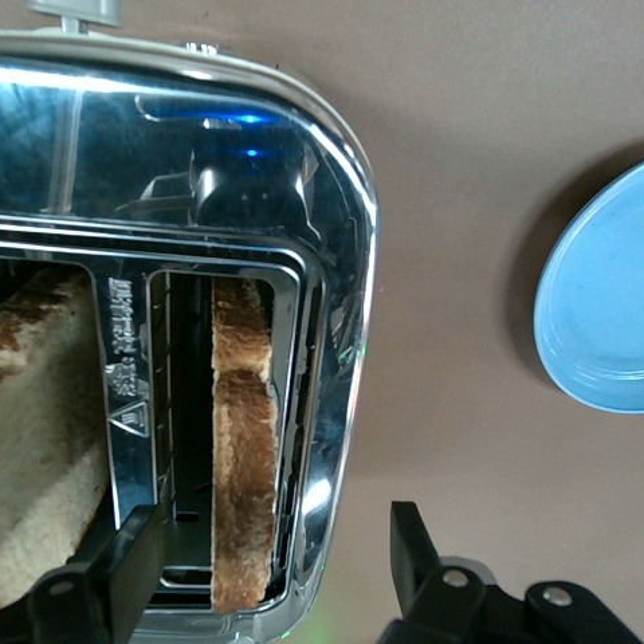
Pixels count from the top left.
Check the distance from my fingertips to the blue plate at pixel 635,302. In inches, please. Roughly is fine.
My estimate: 13 in.

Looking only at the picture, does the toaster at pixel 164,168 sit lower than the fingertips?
No.

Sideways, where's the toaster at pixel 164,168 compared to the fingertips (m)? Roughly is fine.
That's 0.03 m left.

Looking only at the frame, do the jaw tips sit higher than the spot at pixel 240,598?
Yes.

